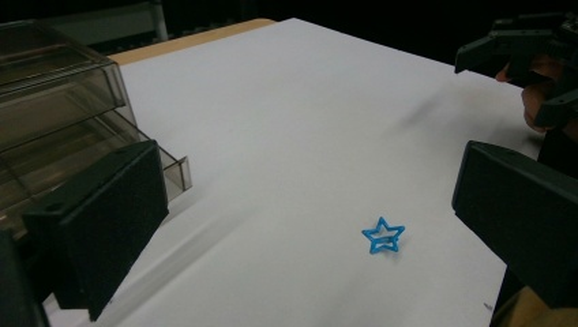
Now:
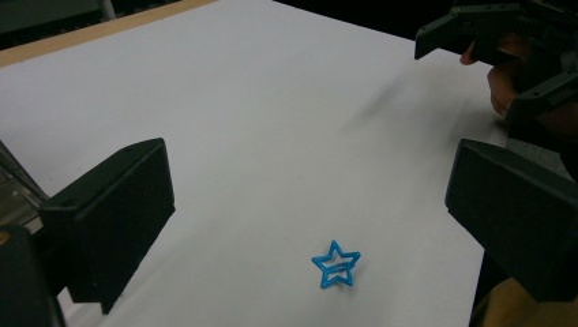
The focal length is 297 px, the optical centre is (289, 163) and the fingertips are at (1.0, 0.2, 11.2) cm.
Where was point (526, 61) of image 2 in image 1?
[558, 81]
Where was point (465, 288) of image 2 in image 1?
[495, 266]
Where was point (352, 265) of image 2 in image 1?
[397, 237]
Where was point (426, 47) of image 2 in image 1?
[465, 63]
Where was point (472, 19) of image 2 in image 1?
[508, 42]
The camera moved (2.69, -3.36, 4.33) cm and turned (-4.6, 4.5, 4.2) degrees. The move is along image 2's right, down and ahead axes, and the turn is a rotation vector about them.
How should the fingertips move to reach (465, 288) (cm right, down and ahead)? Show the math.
Match in image 1: (495, 266)
Lens distortion: small
Corrected for the turn = (495, 266) rotated by (4.6, -4.5, -4.2) degrees = (464, 222)
Disparity in y = 222 − 288 = -66 px
Pixels from centre = 222 − 163 = 59 px
Depth = (focal length × move down − pixels from centre × move ahead) / disparity = (297 × (-3.36) − 59 × 4.33) / (-66) = (-997.92 − 255.47) / (-66) = -1253.39 / (-66) = 19.0 cm
Right of the camera ≈ 11.5 cm
Down from the camera ≈ 8.0 cm
From the fingertips = (right, down, depth) − fingertips = (11.5, 8.0, 19.0) − (1.0, 0.2, 11.2) = (10.5, 7.8, 7.8) cm
Would closing now pinch that exact spot? no
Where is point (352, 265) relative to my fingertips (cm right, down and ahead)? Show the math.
Match in image 1: (397, 237)
Lens distortion: small
Corrected for the turn = (397, 237) rotated by (4.6, -4.5, -4.2) degrees = (374, 204)
Disparity in y = 204 − 265 = -61 px
Pixels from centre = 204 − 163 = 41 px
Depth = (focal length × move down − pixels from centre × move ahead) / disparity = (297 × (-3.36) − 41 × 4.33) / (-61) = (-997.92 − 177.53) / (-61) = -1175.45 / (-61) = 19.3 cm
Right of the camera = (x − centre x) × depth / focal length = (352 − 289) × 19.3 / 297 = 4.1 cm
Down from the camera = (y − centre y) × depth / focal length = (265 − 163) × 19.3 / 297 = 6.6 cm
From the fingertips = (right, down, depth) − fingertips = (4.1, 6.6, 19.3) − (1.0, 0.2, 11.2) = (3.1, 6.4, 8.1) cm
Would closing now pinch that exact spot? no
